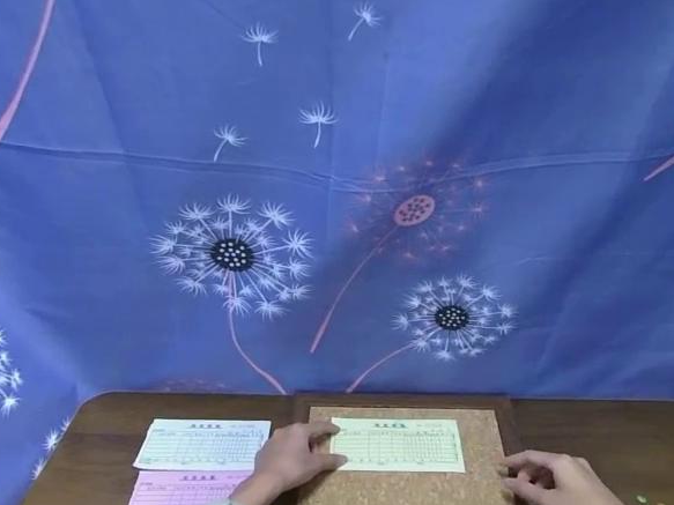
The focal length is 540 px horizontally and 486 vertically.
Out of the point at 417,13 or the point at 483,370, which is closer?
the point at 417,13

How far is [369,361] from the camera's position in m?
0.71

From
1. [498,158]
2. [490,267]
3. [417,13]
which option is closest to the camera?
[417,13]

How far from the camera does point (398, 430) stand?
68.8 centimetres

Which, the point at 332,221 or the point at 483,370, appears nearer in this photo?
the point at 332,221

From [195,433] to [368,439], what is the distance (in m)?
0.24

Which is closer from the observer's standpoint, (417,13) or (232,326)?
(417,13)

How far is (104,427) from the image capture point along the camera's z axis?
2.460ft

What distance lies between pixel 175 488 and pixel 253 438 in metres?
0.12

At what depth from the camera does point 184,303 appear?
65.3cm

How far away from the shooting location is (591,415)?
0.72m

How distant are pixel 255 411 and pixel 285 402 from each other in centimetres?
4.5

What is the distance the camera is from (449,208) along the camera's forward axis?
544 millimetres

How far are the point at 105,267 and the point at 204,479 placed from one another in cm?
31.3

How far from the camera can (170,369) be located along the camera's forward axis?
737mm

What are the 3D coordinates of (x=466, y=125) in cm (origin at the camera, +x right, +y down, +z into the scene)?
(11.2, -12.1, 48.0)

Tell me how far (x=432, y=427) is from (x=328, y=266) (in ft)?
0.97

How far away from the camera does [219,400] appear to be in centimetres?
78.7

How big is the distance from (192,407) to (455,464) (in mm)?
388

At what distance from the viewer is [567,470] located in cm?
52.2

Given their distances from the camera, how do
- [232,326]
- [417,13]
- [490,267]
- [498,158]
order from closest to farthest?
[417,13] → [498,158] → [490,267] → [232,326]

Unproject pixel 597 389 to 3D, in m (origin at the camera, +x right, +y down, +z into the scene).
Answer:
(0.366, 0.213, 0.734)

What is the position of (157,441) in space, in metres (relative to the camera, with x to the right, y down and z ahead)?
(-0.243, 0.283, 0.700)
